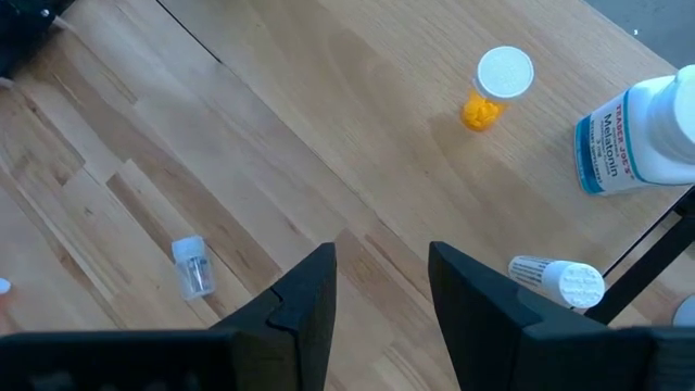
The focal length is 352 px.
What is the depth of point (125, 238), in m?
0.409
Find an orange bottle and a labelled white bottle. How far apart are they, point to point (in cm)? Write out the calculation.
Orange bottle: pixel (494, 88), depth ≈ 16.9 cm
Labelled white bottle: pixel (641, 137), depth ≈ 15.6 cm
Gap in the image plane ≈ 6.6 cm
Depth gap = 16.9 - 15.6 = 1.3 cm
Total distance = √(gap in the image plane² + depth gap²) = √(6.6² + 1.3²) = 6.7 cm
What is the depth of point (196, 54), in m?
0.427
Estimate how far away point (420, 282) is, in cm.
36.6
